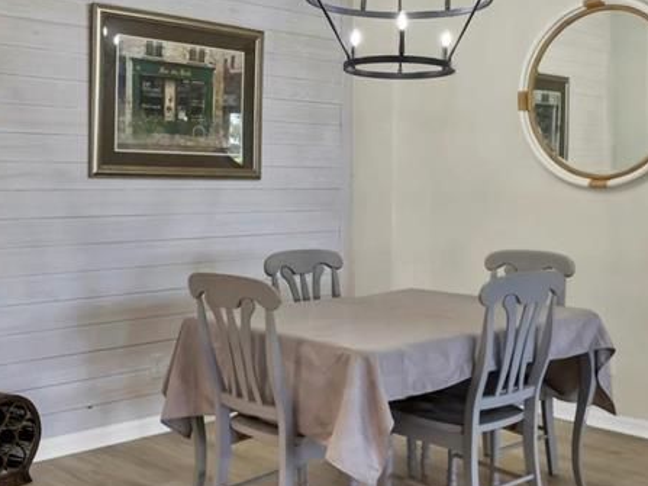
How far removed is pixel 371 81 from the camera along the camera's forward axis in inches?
210

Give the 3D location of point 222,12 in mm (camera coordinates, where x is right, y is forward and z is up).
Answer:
(-514, 4755, 1172)

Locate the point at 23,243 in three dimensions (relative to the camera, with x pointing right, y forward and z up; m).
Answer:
(-1.30, 4.16, 0.00)

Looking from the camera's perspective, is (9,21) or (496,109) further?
(496,109)

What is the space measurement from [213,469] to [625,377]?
2.01 meters

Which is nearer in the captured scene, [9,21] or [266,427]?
[266,427]

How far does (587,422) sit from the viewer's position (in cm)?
471

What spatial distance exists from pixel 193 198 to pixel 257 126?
0.53m

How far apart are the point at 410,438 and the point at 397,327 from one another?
441 mm

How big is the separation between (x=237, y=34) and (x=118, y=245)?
1.24 meters

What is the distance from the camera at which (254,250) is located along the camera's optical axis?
503cm

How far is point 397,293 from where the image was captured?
13.7 feet

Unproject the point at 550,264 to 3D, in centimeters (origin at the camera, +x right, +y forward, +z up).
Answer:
(99, 410, -9)

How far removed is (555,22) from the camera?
4.67m

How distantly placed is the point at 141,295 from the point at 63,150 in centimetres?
80

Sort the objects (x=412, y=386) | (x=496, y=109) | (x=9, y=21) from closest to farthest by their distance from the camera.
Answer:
(x=412, y=386)
(x=9, y=21)
(x=496, y=109)

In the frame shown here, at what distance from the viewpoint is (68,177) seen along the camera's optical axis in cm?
428

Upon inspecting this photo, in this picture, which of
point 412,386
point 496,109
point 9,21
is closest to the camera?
point 412,386

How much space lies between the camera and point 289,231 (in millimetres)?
5202

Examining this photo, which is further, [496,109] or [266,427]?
[496,109]

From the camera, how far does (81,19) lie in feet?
14.0

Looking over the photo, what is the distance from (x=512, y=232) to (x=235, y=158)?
1505mm

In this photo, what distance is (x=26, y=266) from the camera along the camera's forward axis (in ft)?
13.7
